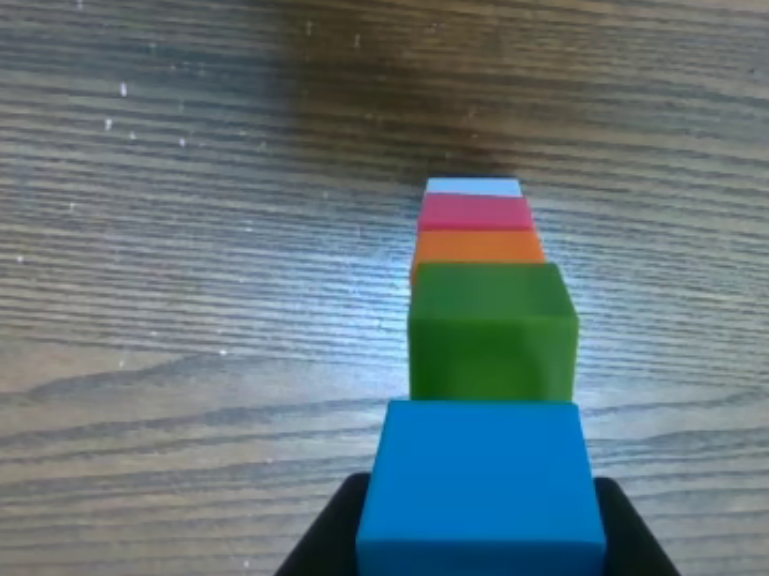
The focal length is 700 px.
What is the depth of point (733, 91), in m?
0.194
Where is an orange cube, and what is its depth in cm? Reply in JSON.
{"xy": [444, 247], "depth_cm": 13.6}
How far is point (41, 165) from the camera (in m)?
0.199
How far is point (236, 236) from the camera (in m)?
0.207
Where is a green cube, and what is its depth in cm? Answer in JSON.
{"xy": [491, 311], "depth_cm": 10.7}
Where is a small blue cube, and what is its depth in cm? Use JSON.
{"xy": [483, 527], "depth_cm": 7.7}
